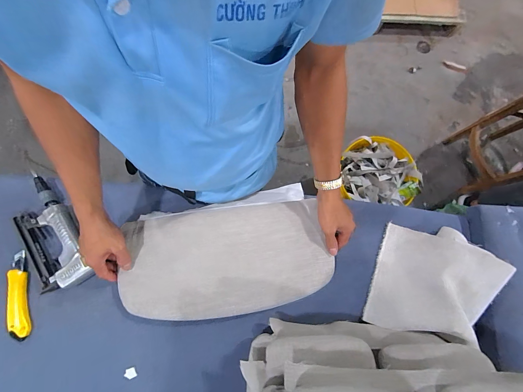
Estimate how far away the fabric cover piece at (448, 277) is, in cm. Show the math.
Edge pixels: (381, 244), (511, 278)
Actual size parallel to the image plane ≈ 27.4 cm
Apparent size = √((511 − 381)² + (278 − 244)²) = 134 px
Focal length ≈ 250 px
Distance = focal length × actual size / apparent size = 250 × 27.4 / 134 = 51.1 cm
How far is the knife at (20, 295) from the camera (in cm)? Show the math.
Edge pixels: (20, 250), (20, 340)
Actual size parallel to the image plane ≈ 18.4 cm
Apparent size = 340 − 250 = 90 px
Distance = focal length × actual size / apparent size = 250 × 18.4 / 90 = 51.1 cm
